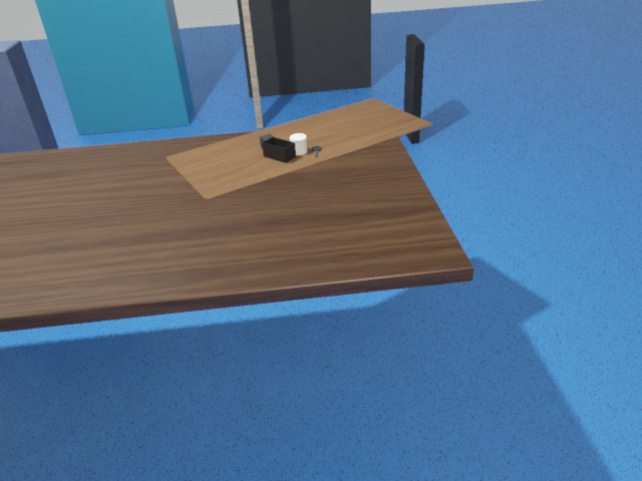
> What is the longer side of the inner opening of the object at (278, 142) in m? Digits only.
0.06
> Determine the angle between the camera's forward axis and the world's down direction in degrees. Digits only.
56
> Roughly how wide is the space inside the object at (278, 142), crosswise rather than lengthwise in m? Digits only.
0.03
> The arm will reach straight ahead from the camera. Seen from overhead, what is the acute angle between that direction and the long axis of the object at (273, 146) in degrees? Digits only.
52
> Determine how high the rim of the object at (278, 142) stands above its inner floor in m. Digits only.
0.03
